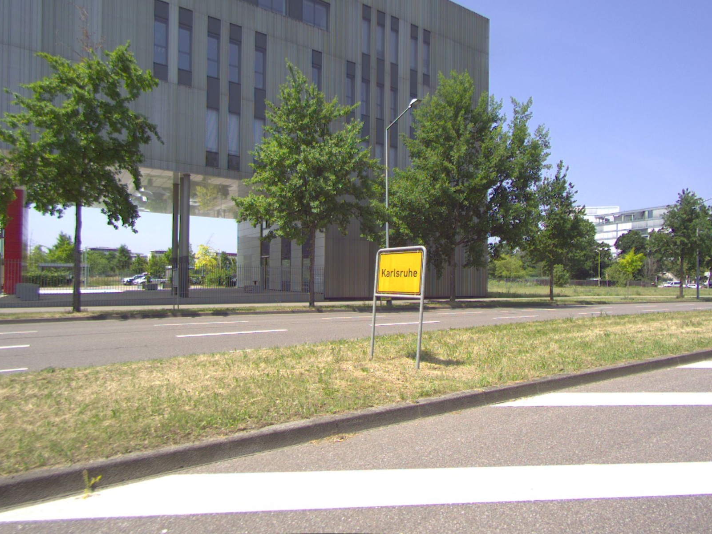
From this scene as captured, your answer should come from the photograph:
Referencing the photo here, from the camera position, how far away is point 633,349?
25.8ft

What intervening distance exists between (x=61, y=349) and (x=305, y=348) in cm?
482

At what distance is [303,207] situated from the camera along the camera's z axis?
2223cm

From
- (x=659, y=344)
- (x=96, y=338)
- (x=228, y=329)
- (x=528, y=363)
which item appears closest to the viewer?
(x=528, y=363)

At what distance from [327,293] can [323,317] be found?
14.6m

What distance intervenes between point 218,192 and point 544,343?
2690 cm

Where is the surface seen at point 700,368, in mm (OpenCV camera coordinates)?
(5613, 1593, 7444)

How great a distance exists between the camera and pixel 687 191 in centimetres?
4364

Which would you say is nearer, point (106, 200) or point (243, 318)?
point (243, 318)

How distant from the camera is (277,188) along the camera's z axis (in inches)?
782

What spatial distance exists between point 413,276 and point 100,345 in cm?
664

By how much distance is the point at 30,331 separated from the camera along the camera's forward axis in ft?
35.1

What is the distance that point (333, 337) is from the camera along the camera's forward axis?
10.1m

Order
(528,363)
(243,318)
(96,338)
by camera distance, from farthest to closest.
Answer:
1. (243,318)
2. (96,338)
3. (528,363)

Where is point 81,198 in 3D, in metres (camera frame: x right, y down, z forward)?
(-10.24, -2.44, 15.83)

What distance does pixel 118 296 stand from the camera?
74.7 ft

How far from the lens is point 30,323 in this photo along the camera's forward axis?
12.6 m

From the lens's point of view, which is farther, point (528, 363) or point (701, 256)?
point (701, 256)

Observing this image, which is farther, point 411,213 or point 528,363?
point 411,213

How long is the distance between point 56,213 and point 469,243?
839 inches

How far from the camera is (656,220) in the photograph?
45772mm

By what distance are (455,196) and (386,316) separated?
10.8m

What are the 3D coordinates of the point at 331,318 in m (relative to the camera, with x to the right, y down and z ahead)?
(-0.85, 1.70, 15.09)
